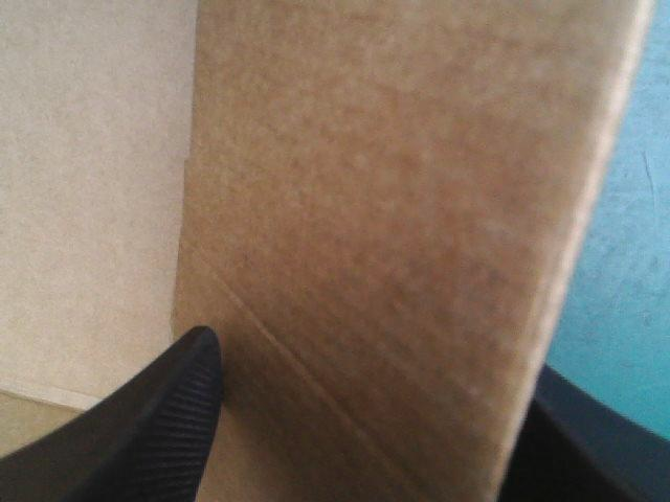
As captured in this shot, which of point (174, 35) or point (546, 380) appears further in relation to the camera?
point (174, 35)

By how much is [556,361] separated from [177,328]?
0.427 ft

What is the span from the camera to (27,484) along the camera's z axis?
6.2 cm

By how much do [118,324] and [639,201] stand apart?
0.182 meters

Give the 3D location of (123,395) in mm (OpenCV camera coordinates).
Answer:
(-36, 29, 88)

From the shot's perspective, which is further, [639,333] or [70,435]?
[639,333]

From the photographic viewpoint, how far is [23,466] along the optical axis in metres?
0.067

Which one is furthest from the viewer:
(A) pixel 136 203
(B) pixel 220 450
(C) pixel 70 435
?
(A) pixel 136 203

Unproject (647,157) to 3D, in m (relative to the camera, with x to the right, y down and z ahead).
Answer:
(0.093, -0.021, 0.155)

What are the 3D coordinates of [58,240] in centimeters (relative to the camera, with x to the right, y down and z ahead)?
(-10.1, 0.5, 19.0)

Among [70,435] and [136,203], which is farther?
[136,203]

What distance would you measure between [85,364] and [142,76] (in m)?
0.112

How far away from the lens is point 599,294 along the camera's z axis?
0.167 metres

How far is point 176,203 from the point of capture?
17.8cm

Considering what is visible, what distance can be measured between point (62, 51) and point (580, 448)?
182 millimetres

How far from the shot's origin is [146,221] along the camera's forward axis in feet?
0.598

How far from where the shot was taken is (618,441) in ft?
0.240

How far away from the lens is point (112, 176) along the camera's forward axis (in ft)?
0.592

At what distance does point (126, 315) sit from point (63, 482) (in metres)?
0.137

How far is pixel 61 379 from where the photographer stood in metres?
0.205

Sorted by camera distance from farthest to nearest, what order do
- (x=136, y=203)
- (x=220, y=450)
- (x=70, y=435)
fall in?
(x=136, y=203) > (x=220, y=450) > (x=70, y=435)

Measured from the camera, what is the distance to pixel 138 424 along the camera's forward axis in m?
0.079
